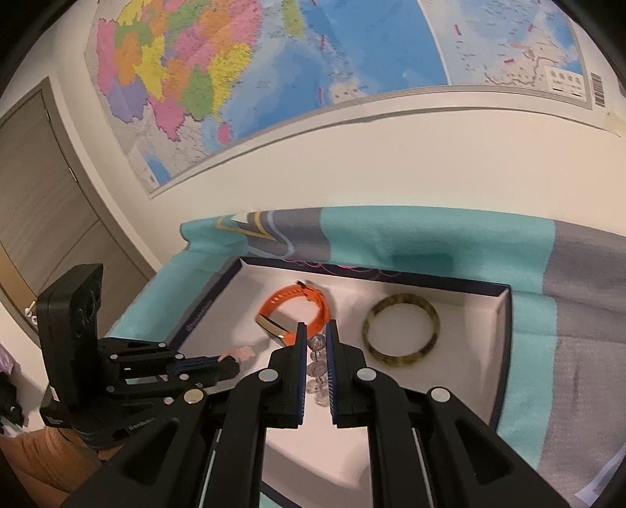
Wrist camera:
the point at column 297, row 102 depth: 198 millimeters.
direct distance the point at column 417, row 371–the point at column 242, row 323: 185 millimeters.
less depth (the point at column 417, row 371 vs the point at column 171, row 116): The point at column 417, row 371.
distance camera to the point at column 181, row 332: 242 millimeters.
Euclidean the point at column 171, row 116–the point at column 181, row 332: 347 millimeters.
